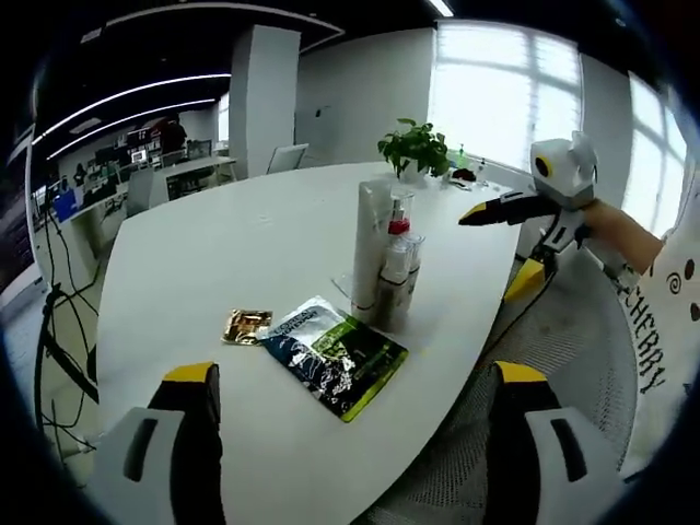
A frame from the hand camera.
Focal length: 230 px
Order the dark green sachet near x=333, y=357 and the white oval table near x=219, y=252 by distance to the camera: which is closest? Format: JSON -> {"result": "dark green sachet"}
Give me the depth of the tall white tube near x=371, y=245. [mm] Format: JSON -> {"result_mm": 238}
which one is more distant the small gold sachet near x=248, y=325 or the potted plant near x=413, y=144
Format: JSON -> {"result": "potted plant"}
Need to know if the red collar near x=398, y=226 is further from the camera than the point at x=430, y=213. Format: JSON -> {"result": false}
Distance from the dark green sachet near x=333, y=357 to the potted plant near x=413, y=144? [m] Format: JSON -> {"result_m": 1.024}
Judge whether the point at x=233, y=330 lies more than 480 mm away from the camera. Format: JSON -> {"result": false}
